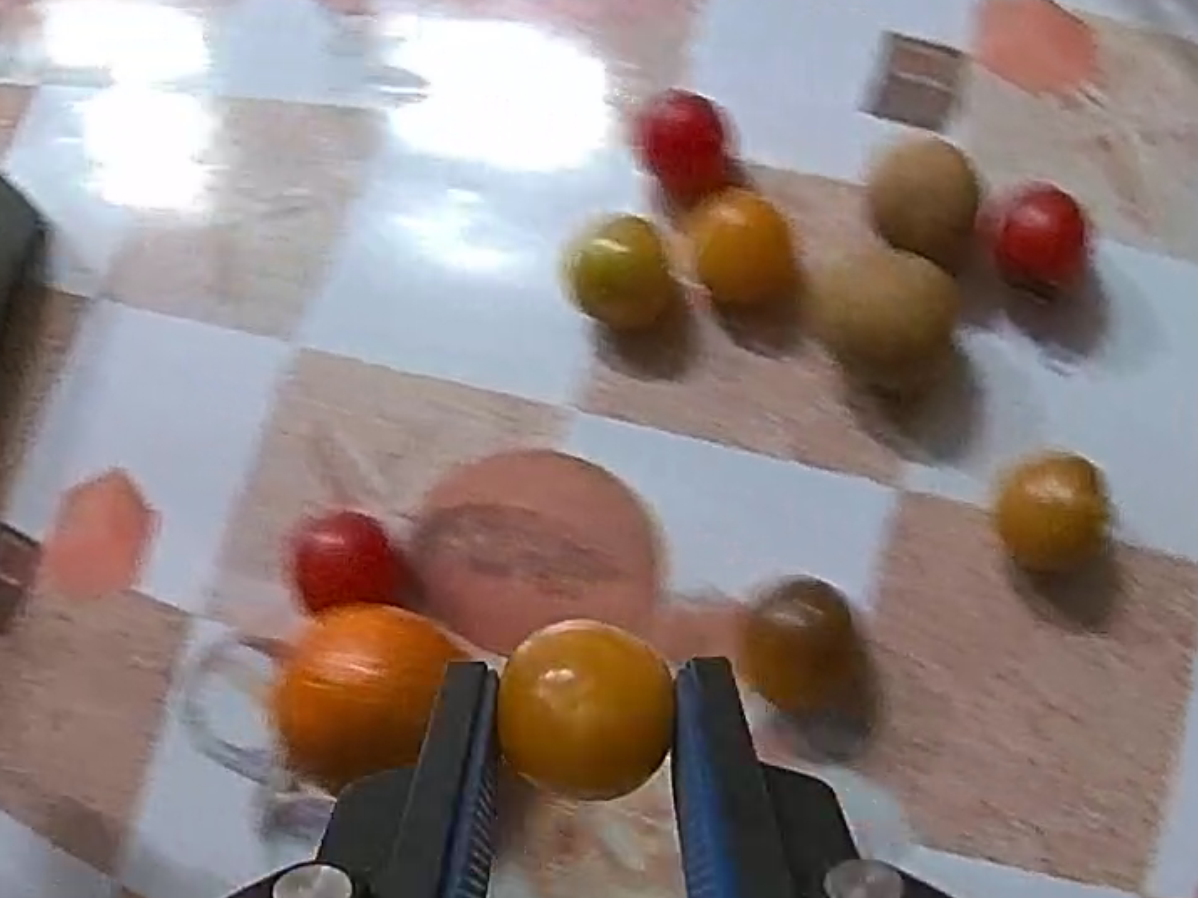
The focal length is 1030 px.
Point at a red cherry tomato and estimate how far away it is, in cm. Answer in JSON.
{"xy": [339, 558], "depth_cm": 18.9}
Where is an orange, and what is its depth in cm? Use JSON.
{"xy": [357, 686], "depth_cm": 16.6}
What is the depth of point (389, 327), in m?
0.223
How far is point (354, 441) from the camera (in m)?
0.216
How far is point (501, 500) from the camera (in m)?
0.205
